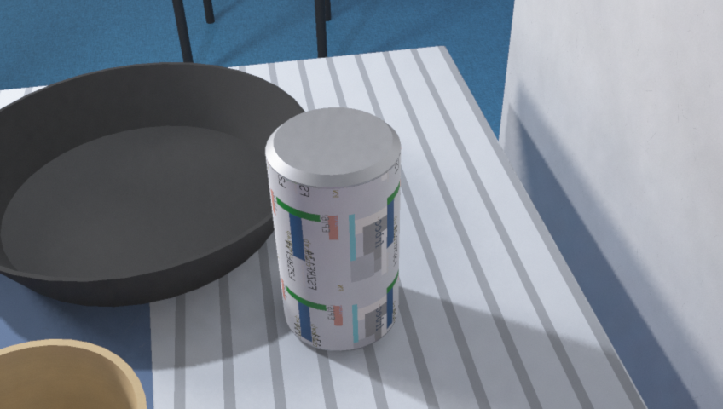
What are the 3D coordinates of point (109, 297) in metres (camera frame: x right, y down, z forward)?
(-0.144, 0.053, 0.438)

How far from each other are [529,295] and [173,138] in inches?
11.58

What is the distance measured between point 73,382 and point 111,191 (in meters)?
0.25

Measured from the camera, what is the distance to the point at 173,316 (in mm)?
448

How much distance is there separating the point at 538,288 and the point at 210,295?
19.7 cm

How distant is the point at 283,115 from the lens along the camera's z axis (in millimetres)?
552

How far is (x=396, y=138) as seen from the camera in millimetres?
374

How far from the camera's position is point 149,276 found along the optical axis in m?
0.42

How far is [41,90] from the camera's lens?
1.849 ft

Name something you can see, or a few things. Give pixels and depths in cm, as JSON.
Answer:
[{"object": "pan", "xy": [136, 181], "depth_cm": 54.4}]

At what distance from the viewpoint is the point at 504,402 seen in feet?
1.30

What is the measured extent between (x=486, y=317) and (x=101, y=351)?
0.23 m

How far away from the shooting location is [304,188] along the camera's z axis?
13.86 inches

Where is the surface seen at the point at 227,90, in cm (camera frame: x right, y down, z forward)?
(-10.2, -8.7, 58.5)

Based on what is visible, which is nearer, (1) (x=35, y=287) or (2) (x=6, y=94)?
(1) (x=35, y=287)

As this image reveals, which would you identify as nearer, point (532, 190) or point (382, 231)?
point (382, 231)

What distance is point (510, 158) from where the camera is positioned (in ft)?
2.52

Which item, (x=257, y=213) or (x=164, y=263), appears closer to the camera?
(x=164, y=263)
